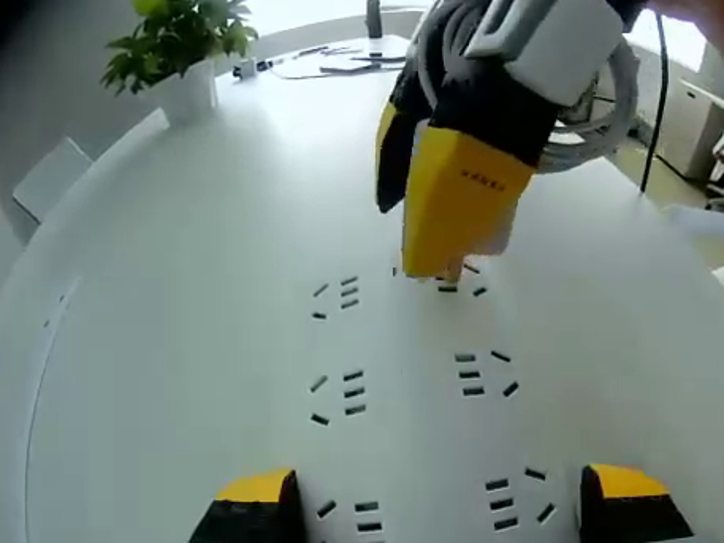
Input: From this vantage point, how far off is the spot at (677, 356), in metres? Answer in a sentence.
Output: The spot at (677, 356) appears at a camera distance of 0.114 metres.
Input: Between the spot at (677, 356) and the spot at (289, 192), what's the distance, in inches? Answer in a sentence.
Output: The segment joining the spot at (677, 356) and the spot at (289, 192) has a length of 11.9 inches.
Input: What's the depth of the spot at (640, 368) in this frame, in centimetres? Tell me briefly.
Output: The depth of the spot at (640, 368) is 11.7 centimetres.
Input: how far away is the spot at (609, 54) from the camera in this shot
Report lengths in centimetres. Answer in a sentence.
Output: Seen from the camera, the spot at (609, 54) lies at a depth of 4.9 centimetres.
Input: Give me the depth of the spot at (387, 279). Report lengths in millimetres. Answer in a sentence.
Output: The spot at (387, 279) has a depth from the camera of 139 millimetres.
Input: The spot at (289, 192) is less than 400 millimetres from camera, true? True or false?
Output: true
